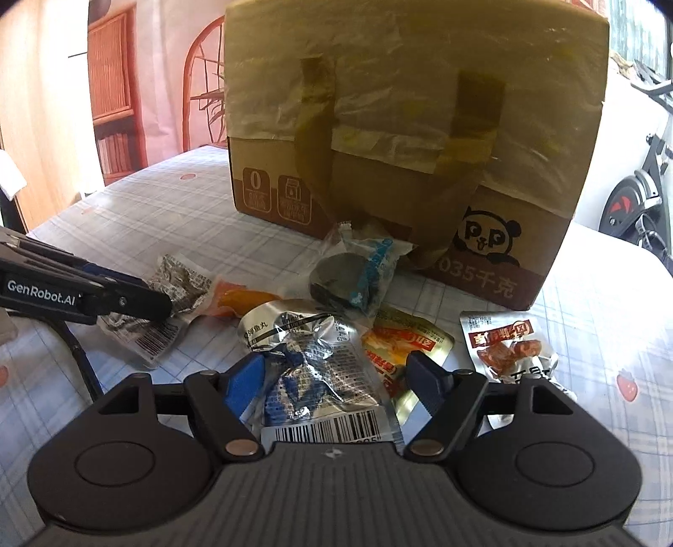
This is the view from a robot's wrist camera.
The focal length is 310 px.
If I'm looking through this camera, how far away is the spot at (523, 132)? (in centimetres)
14.3

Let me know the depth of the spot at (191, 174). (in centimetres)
43.2

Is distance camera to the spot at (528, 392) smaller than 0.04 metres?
No.

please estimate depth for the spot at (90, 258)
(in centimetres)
24.7

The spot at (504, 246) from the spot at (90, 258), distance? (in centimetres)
36.3

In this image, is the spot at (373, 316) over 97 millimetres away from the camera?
Yes.

